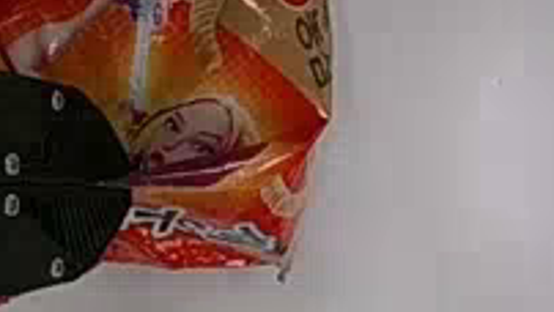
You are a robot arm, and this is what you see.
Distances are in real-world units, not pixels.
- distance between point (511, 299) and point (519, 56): 173mm
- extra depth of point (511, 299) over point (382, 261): 52mm
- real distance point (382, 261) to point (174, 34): 183mm
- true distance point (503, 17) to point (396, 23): 63mm
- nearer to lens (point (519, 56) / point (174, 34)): Point (174, 34)
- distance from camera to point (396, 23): 287mm
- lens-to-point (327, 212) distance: 315mm
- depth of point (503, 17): 304mm
